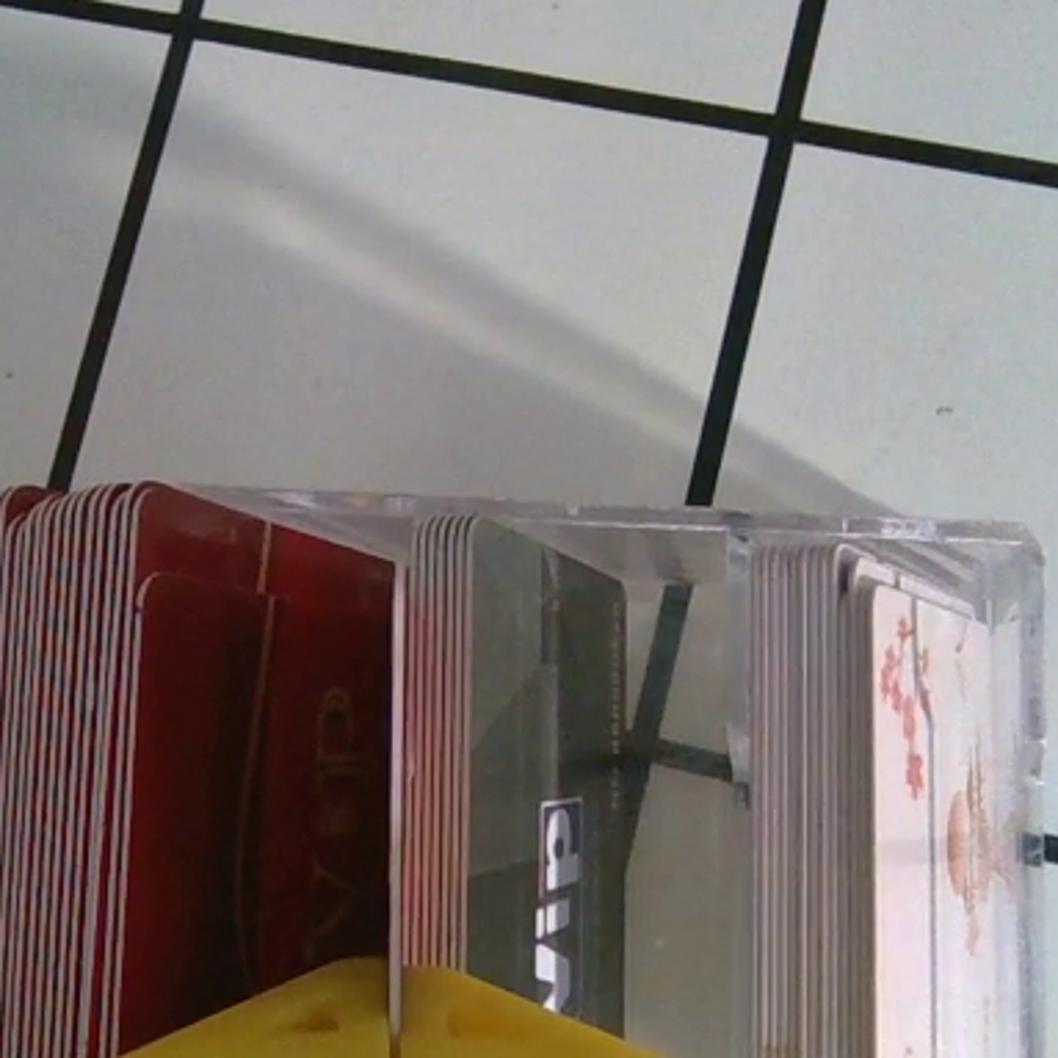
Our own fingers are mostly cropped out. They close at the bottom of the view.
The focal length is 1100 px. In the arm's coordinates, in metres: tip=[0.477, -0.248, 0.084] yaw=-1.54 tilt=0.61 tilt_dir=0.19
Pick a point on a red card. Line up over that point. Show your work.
Red card: at (277, 788)
Where the gripper would land: (436, 917)
Gap right in the image ≈ -0.010 m
Gap up in the image ≈ 0.020 m
Image right, in the arm's axes = (cos(yaw), sin(yaw)) = (cos(-1.54), sin(-1.54)) = (0.031, -1.000)
Image up, in the arm's axes = (-sin(yaw), cos(yaw)) = (1.000, 0.031)
Move = gap right × image right + gap up × image up = -0.010 × (0.031, -1.000) + 0.020 × (1.000, 0.031) = (0.020, 0.011) m
Goal = tip + move = (0.477, -0.248) + (0.020, 0.011) = (0.497, -0.237) m
Length of the move = √(0.020² + 0.011²) = 0.023 m
Lined up before moving (within 0.02 m)? 0.023 ≥ 0.02, so no
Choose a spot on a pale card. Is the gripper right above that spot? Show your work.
Pale card: at (926, 871)
Where the gripper would land: (436, 917)
Gap right in the image ≈ 0.057 m
Gap up in the image ≈ 0.010 m
Image right, in the arm's axes = (cos(yaw), sin(yaw)) = (cos(-1.54), sin(-1.54)) = (0.031, -1.000)
Image up, in the arm's axes = (-sin(yaw), cos(yaw)) = (1.000, 0.031)
Move = gap right × image right + gap up × image up = 0.057 × (0.031, -1.000) + 0.010 × (1.000, 0.031) = (0.012, -0.057) m
Goal = tip + move = (0.477, -0.248) + (0.012, -0.057) = (0.489, -0.305) m
Length of the move = √(0.012² + (-0.057)²) = 0.058 m
Lined up (within 0.02 m)? 0.058 ≥ 0.02, so no
